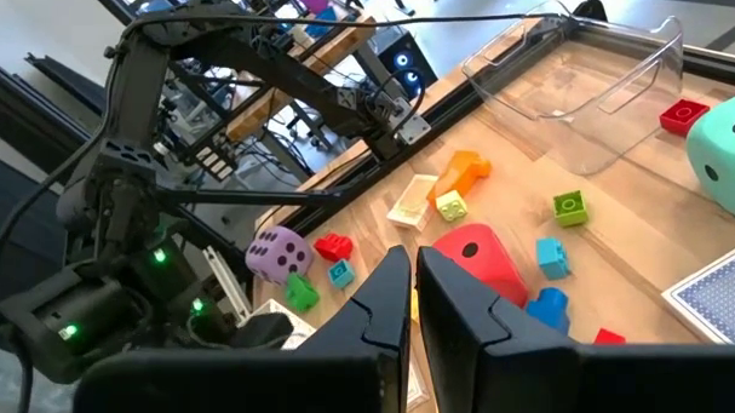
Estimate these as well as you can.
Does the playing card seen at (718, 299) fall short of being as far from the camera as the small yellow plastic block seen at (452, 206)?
yes
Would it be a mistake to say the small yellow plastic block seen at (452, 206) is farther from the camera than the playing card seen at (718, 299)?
no
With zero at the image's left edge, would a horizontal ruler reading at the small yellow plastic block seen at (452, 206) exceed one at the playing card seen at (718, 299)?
no
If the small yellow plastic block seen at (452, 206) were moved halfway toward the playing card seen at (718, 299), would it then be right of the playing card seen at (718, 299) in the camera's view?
no
